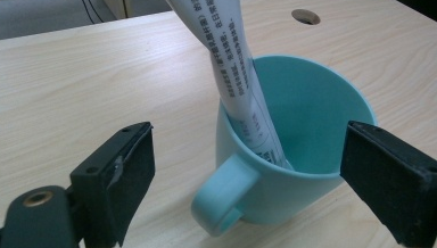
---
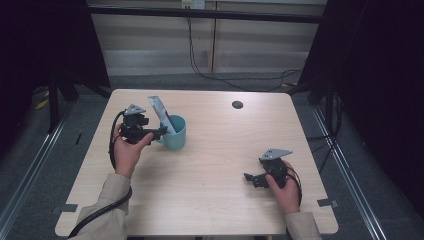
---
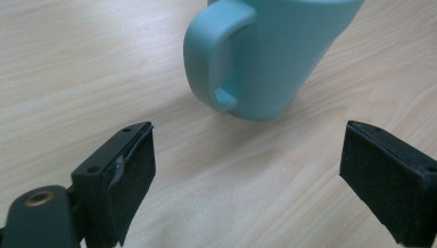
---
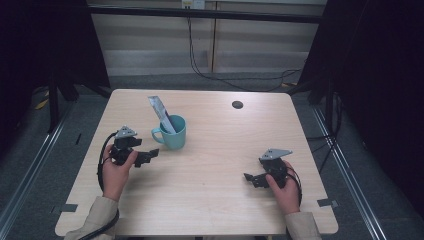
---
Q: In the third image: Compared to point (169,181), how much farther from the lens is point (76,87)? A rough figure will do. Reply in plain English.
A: 33 mm farther.
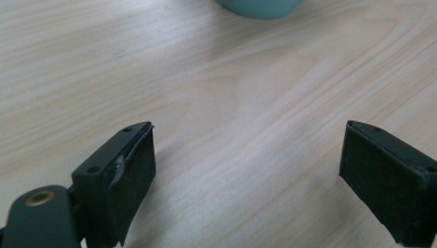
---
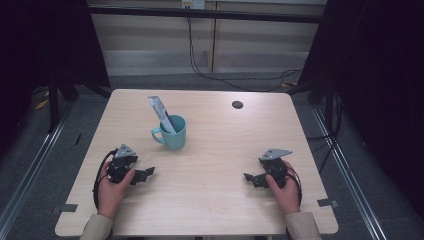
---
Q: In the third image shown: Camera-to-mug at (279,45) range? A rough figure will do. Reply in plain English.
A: Depth: 122 mm.
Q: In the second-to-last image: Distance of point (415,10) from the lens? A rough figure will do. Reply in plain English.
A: 182 mm, roughly.
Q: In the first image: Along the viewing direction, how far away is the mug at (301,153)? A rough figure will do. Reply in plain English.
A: Roughly 195 mm.
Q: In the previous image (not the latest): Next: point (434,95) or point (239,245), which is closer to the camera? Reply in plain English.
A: Point (239,245) sits closer.
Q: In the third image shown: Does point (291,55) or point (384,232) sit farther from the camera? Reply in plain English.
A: Point (384,232) is deeper.
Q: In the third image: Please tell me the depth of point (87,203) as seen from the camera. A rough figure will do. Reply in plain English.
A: About 65 mm from the camera.
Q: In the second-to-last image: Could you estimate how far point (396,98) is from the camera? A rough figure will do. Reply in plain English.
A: Close to 139 mm.
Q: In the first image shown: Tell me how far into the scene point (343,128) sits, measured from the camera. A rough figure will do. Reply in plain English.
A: The camera is 151 mm from point (343,128).
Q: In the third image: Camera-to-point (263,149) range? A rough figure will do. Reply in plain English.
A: Approximately 176 mm.
